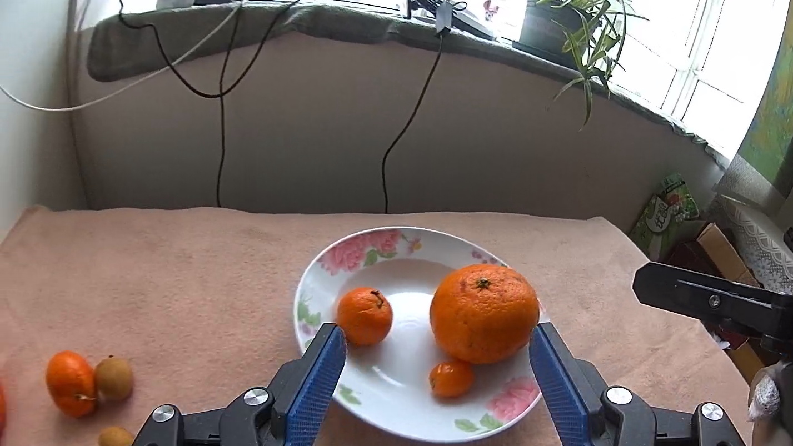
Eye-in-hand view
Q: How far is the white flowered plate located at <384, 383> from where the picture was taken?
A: 7.7 inches
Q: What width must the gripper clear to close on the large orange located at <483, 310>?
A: 2.7 inches
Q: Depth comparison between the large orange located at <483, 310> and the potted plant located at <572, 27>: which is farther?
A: the potted plant
